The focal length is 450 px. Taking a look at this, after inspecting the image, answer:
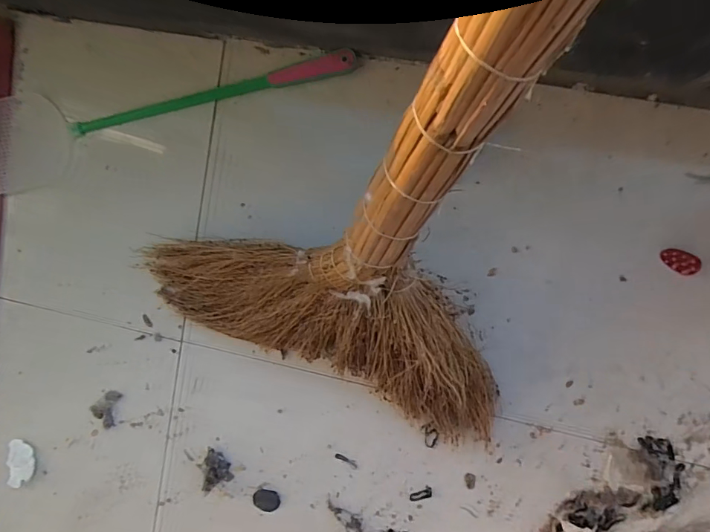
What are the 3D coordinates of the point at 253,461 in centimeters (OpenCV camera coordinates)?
(-12.3, 23.9, 55.6)

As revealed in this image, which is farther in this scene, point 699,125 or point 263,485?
point 263,485

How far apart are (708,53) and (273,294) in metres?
0.411

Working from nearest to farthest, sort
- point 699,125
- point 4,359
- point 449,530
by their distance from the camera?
point 699,125 < point 449,530 < point 4,359

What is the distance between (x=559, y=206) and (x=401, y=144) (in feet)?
1.045

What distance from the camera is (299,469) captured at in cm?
55.5

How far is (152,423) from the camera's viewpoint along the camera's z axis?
1.877 feet

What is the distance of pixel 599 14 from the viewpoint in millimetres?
325

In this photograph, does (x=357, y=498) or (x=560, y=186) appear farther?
(x=357, y=498)

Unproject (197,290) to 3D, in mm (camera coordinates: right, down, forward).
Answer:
(-175, 27, 507)

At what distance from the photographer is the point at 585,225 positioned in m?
0.478

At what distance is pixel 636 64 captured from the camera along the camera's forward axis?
0.393 metres

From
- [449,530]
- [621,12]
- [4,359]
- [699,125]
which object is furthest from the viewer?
[4,359]

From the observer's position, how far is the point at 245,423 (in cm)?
55.7

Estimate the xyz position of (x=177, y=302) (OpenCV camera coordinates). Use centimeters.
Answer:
(-20.8, 4.2, 53.5)

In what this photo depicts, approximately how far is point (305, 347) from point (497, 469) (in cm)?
26.5

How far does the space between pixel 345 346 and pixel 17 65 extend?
0.541m

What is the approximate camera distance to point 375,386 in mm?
488

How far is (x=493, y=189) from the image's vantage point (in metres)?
0.488

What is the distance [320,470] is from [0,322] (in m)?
0.459

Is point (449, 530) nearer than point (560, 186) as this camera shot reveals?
No

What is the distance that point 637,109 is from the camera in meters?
0.457

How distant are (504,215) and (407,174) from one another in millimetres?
290
